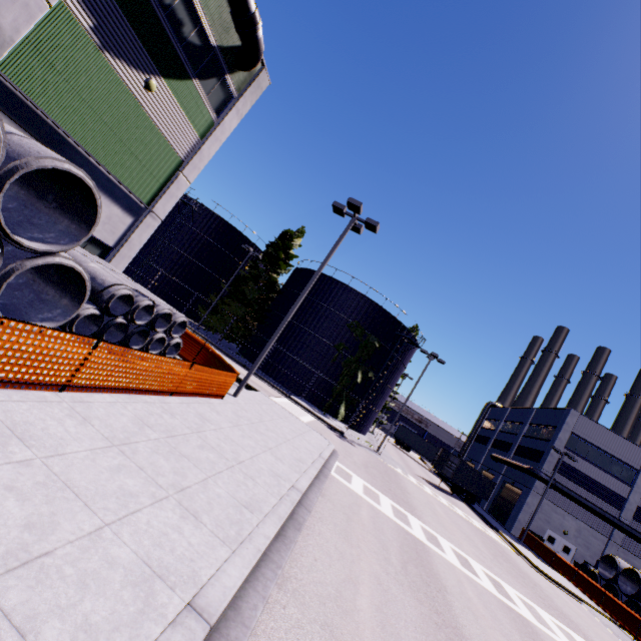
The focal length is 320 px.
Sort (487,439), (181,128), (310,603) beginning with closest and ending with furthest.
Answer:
(310,603), (181,128), (487,439)

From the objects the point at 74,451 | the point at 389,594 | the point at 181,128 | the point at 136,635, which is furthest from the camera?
the point at 181,128

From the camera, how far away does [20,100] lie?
398 inches

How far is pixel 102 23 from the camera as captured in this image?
1085 cm

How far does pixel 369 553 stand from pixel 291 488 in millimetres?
2493

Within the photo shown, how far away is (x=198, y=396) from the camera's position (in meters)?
10.4

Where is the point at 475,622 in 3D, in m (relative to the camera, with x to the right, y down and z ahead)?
(3.84, 7.50, 7.96)

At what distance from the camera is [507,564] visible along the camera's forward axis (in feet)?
57.5

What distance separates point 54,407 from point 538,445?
46.8 m

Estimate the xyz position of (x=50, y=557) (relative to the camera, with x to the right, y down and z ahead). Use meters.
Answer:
(-2.47, 2.17, 2.93)

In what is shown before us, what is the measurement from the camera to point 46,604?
2.57m

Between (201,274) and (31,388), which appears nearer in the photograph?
(31,388)

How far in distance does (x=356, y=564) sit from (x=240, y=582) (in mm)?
4000

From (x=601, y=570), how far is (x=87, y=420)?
37.5m

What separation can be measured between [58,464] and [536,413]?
5141 cm

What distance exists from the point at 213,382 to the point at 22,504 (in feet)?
24.3

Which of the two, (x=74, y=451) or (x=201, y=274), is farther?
(x=201, y=274)

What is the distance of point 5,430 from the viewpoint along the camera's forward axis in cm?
403

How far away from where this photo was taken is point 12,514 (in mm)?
3088

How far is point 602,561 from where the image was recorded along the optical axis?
2556 centimetres

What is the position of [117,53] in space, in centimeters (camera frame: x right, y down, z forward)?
(-736, -969, 1163)

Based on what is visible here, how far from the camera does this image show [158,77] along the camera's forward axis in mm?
13242
